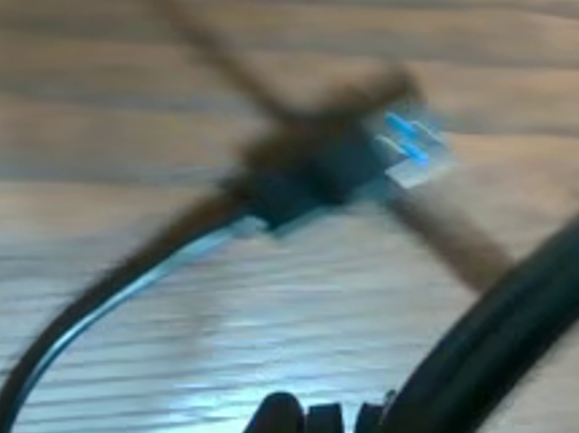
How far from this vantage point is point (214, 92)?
0.178 metres

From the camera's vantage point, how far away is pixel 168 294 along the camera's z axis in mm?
184

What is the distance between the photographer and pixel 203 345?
0.186 m

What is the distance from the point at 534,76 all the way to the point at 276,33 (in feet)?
0.189

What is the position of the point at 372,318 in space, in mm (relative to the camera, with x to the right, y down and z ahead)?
(18, 22, 191)

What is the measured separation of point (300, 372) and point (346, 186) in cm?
4.1

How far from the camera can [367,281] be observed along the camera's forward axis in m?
0.189

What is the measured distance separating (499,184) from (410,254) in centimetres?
2.5

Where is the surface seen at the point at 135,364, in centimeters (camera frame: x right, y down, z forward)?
(-3.1, 3.0, 18.5)

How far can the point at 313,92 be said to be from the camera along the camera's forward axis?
0.181m

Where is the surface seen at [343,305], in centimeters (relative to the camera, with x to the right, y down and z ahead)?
(1.2, 1.9, 19.0)

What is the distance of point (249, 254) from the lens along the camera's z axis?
0.606 ft

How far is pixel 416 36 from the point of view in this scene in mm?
182

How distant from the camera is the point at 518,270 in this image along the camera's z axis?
190 millimetres

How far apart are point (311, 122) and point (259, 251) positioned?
0.095ft

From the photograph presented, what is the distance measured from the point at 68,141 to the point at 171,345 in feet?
0.153

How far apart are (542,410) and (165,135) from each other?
105mm

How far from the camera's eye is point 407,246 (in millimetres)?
189
